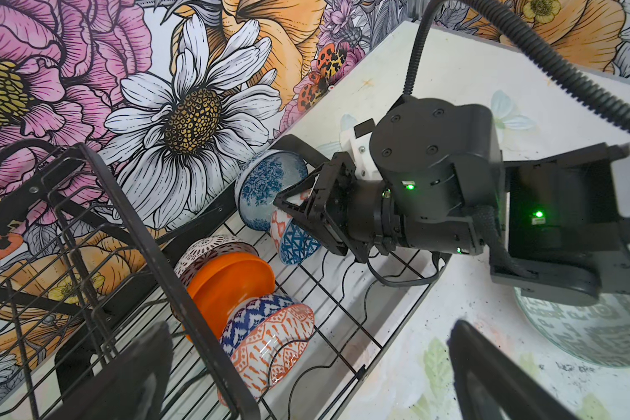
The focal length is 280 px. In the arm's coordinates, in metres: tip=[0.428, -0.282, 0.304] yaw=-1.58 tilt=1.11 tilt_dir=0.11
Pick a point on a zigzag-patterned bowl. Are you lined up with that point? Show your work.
Zigzag-patterned bowl: at (272, 345)
Where the gripper would land if it went straight down: (368, 383)
Gap right in the image: about -0.087 m
Gap up in the image: about 0.027 m
Image right, in the arm's axes = (cos(yaw), sin(yaw)) = (cos(-1.58), sin(-1.58)) = (-0.009, -1.000)
Image up, in the arm's axes = (-sin(yaw), cos(yaw)) = (1.000, -0.009)
Move = gap right * image right + gap up * image up = -0.087 * (-0.009, -1.000) + 0.027 * (1.000, -0.009) = (0.028, 0.087) m
Goal = tip + move = (0.428, -0.282) + (0.028, 0.087) = (0.456, -0.195) m
Distance to move = sqrt(0.028^2 + 0.087^2) = 0.091 m
Lined up (within 0.02 m)? 0.091 >= 0.02, so no
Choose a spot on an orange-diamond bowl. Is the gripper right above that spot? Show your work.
Orange-diamond bowl: at (293, 236)
Where the gripper would land if it went straight down: (368, 383)
Gap right in the image: about -0.071 m
Gap up in the image: about 0.143 m
Image right, in the arm's axes = (cos(yaw), sin(yaw)) = (cos(-1.58), sin(-1.58)) = (-0.009, -1.000)
Image up, in the arm's axes = (-sin(yaw), cos(yaw)) = (1.000, -0.009)
Move = gap right * image right + gap up * image up = -0.071 * (-0.009, -1.000) + 0.143 * (1.000, -0.009) = (0.144, 0.070) m
Goal = tip + move = (0.428, -0.282) + (0.144, 0.070) = (0.572, -0.212) m
Distance to move = sqrt(0.144^2 + 0.070^2) = 0.160 m
Lined up (within 0.02 m)? 0.160 >= 0.02, so no
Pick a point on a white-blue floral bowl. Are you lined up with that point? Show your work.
White-blue floral bowl: at (267, 188)
Where the gripper would land if it went straight down: (368, 383)
Gap right in the image: about -0.124 m
Gap up in the image: about 0.238 m
Image right, in the arm's axes = (cos(yaw), sin(yaw)) = (cos(-1.58), sin(-1.58)) = (-0.009, -1.000)
Image up, in the arm's axes = (-sin(yaw), cos(yaw)) = (1.000, -0.009)
Move = gap right * image right + gap up * image up = -0.124 * (-0.009, -1.000) + 0.238 * (1.000, -0.009) = (0.239, 0.122) m
Goal = tip + move = (0.428, -0.282) + (0.239, 0.122) = (0.667, -0.160) m
Distance to move = sqrt(0.239^2 + 0.122^2) = 0.268 m
Lined up (within 0.02 m)? 0.268 >= 0.02, so no
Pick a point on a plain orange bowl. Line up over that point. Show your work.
Plain orange bowl: at (230, 284)
Where the gripper would land if it went straight down: (368, 383)
Gap right in the image: about -0.143 m
Gap up in the image: about 0.089 m
Image right, in the arm's axes = (cos(yaw), sin(yaw)) = (cos(-1.58), sin(-1.58)) = (-0.009, -1.000)
Image up, in the arm's axes = (-sin(yaw), cos(yaw)) = (1.000, -0.009)
Move = gap right * image right + gap up * image up = -0.143 * (-0.009, -1.000) + 0.089 * (1.000, -0.009) = (0.090, 0.142) m
Goal = tip + move = (0.428, -0.282) + (0.090, 0.142) = (0.518, -0.140) m
Distance to move = sqrt(0.090^2 + 0.142^2) = 0.168 m
Lined up already (within 0.02 m)? 0.168 >= 0.02, so no
